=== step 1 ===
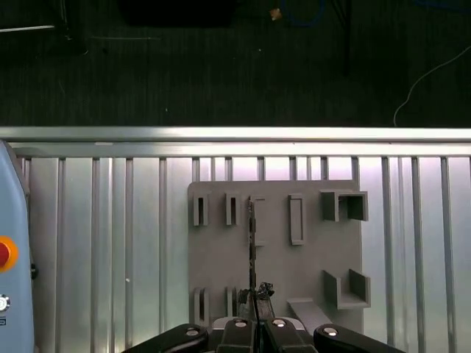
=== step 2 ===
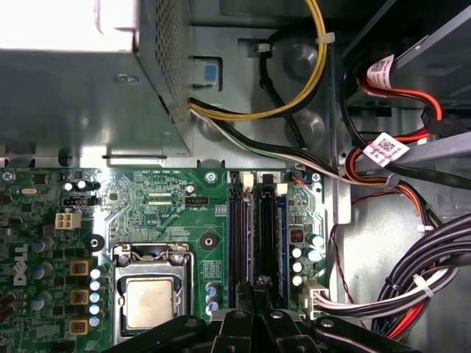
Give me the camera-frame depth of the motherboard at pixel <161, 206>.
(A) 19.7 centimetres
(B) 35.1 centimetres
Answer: (A)
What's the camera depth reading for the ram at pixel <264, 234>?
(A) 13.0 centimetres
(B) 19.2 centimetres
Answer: (B)
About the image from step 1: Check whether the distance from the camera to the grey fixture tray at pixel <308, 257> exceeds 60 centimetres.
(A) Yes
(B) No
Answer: (B)
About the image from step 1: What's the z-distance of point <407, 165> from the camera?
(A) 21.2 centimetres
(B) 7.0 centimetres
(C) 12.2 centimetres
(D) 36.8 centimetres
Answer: (D)
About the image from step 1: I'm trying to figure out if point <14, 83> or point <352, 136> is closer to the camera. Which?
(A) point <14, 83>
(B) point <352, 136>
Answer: (B)
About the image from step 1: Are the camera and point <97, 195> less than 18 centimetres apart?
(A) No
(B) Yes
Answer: (A)
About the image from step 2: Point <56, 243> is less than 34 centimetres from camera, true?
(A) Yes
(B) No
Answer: (A)
